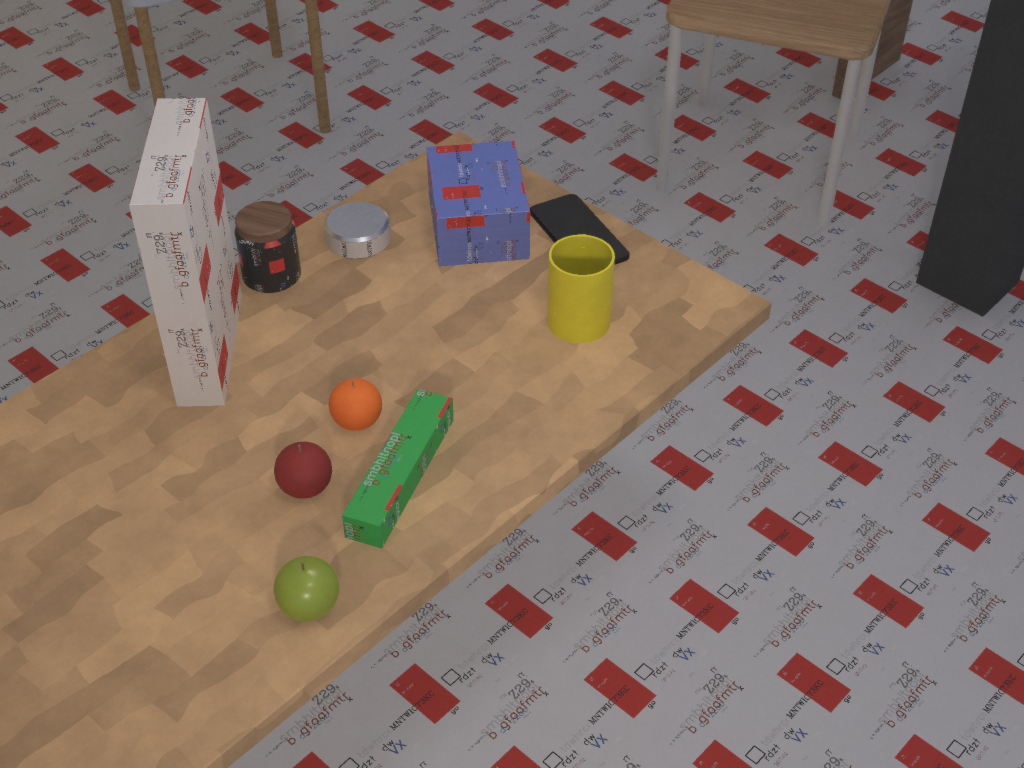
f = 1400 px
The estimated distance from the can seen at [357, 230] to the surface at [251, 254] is 0.15 m.
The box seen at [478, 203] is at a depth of 1.78 m.
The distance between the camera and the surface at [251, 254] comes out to 1.73 m.
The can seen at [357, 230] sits 1.81 m from the camera.
